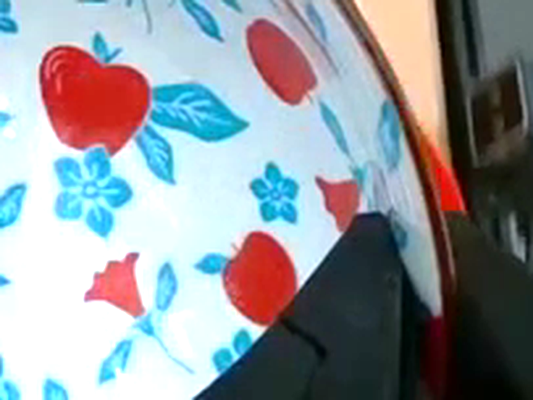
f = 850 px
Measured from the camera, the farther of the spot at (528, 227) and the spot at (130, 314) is the spot at (528, 227).
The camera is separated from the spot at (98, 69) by 147 millimeters.
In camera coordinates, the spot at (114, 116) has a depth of 149 millimeters.
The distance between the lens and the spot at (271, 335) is 72 millimeters.
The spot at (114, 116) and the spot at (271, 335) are 85 millimeters apart.
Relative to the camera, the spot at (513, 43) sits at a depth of 1686 millimeters.
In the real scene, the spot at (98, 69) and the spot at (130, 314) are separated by 43 millimeters, point to point.
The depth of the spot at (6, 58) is 151 millimeters.
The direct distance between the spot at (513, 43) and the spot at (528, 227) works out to 1365 millimeters.
